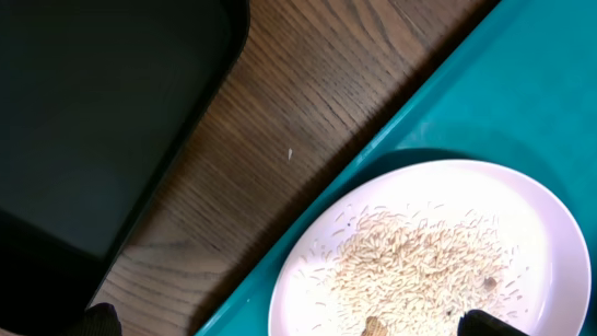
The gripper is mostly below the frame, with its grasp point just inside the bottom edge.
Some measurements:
[INFO] gripper lateral delta to the white plate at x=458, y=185: 4 in right
[INFO] the white plate distance along gripper axis: 4 in
